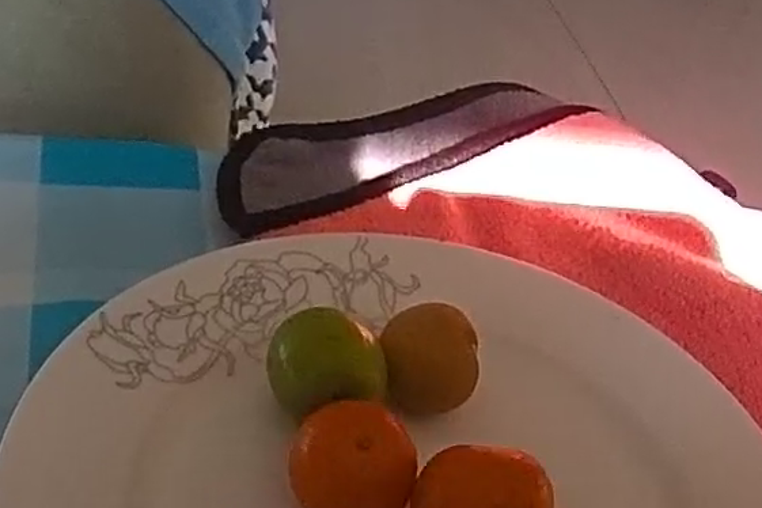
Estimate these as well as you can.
Which way, right or left, should the robot turn its wrist to bring the white plate at (639, 476) to the middle of the picture? Format: JSON
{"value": "right"}
To bring the white plate at (639, 476) to the middle of the view, should the image content be dragged left or right? Format: JSON
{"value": "left"}
